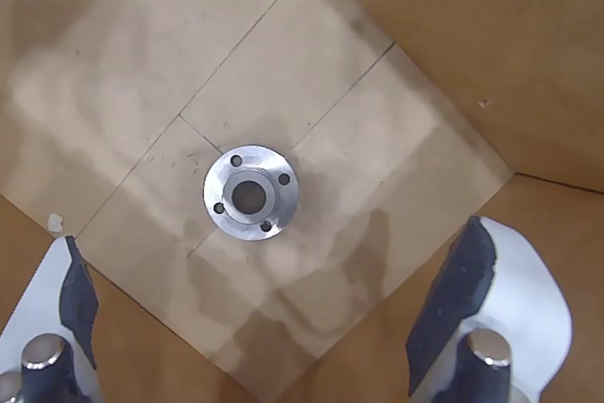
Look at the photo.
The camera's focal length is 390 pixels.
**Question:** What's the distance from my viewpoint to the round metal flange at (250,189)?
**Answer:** Around 214 millimeters

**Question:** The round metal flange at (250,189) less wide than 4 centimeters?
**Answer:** Nope

